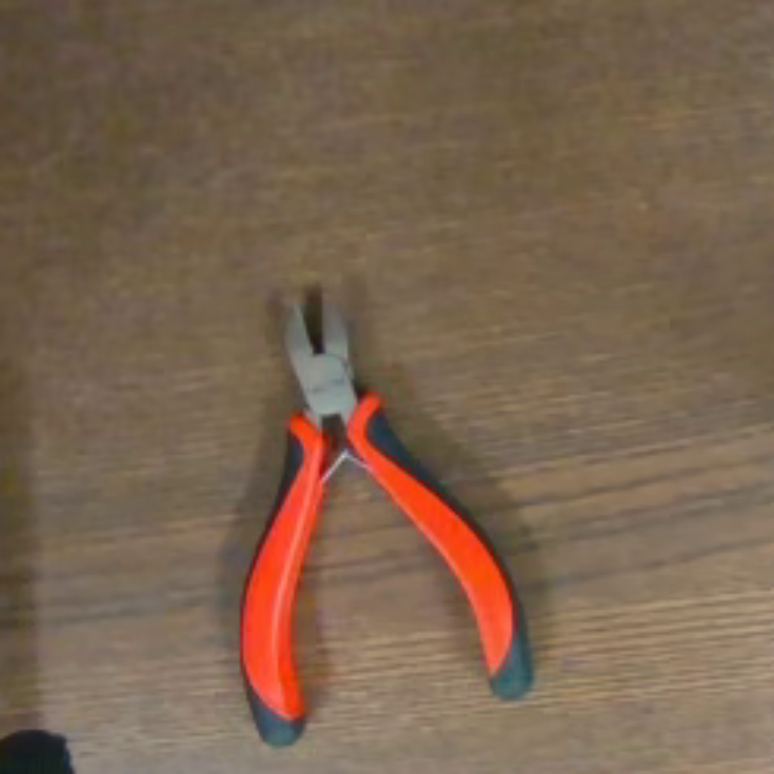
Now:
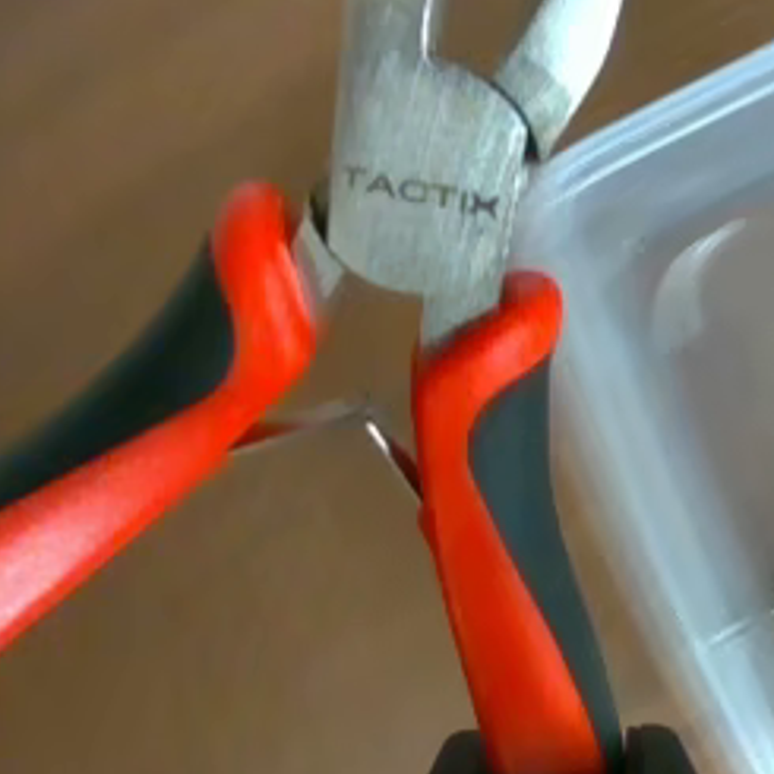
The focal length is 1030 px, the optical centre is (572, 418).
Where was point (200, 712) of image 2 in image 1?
[113, 258]
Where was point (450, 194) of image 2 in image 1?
moved
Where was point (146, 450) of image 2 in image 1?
moved
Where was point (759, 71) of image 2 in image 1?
out of view
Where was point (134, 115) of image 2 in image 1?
out of view
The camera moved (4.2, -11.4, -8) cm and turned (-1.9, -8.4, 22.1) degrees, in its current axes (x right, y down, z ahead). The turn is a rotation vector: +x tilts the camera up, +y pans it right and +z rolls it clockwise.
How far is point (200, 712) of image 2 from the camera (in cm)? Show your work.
Match in image 1: (113, 258)
Lens distortion: small
Without the rotation = (113, 258) rotated by (1.9, 8.4, -22.1) degrees = (249, 381)
Parallax in y = 381 − 712 = -331 px
Pixels from centre = 381 − 418 = -37 px
Depth = (focal length × move down − pixels from centre × move ahead) ÷ parallax = (1030 × (-11.4) − (-37) × (-8)) ÷ (-331) = (-11742 − 296) ÷ (-331) = -12038 ÷ (-331) = 36.4 cm
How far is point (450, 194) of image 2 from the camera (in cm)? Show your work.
Match in image 1: it moved, so can't triangulate
Depth ≈ 7.6 cm
